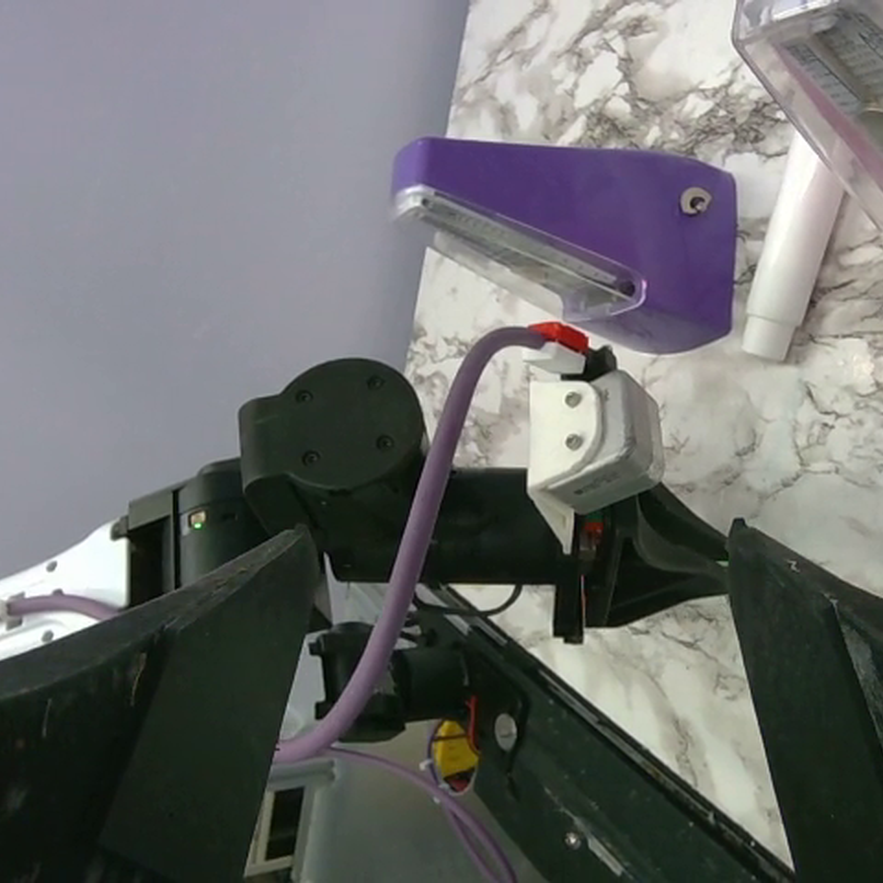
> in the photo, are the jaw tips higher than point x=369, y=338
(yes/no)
No.
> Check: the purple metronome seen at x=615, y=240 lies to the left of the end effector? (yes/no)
No.
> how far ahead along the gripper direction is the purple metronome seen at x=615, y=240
10.3 inches.
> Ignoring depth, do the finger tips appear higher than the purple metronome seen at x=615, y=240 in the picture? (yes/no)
No.
